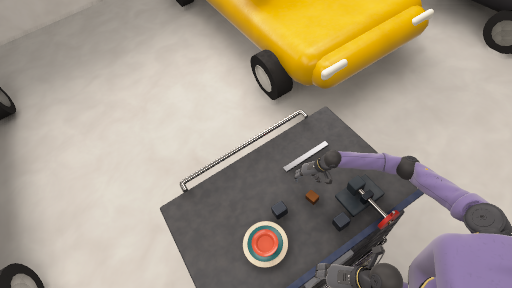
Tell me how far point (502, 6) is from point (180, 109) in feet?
10.674

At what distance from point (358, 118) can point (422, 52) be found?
3.726 feet

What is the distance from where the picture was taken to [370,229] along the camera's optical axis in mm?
1207

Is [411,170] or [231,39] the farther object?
[231,39]

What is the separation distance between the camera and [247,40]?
3628 millimetres

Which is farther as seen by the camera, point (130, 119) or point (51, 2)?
point (51, 2)

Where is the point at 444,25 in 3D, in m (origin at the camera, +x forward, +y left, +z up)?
(3.294, -2.101, 1.321)

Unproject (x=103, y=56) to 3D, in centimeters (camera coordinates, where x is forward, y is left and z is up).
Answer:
(385.5, 198.9, 114.1)

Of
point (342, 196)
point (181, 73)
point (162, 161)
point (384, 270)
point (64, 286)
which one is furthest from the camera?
point (181, 73)

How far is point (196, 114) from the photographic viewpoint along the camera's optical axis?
306.1 centimetres

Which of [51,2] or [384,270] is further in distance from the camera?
[51,2]

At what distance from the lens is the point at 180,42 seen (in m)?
3.794

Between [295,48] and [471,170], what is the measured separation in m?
1.713

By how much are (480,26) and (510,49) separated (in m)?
0.498

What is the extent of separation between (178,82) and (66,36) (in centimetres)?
220.8

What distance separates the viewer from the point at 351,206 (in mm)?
1268

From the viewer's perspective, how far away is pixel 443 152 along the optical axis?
2445mm

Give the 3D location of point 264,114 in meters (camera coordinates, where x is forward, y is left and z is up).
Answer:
(2.935, -0.084, 0.293)

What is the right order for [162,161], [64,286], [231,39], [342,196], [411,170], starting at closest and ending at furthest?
1. [411,170]
2. [342,196]
3. [64,286]
4. [162,161]
5. [231,39]

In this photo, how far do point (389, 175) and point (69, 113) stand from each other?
339.9cm

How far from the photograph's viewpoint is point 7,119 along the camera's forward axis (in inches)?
134.78

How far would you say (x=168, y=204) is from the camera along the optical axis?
4.654 feet

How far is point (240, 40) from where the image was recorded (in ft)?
11.965
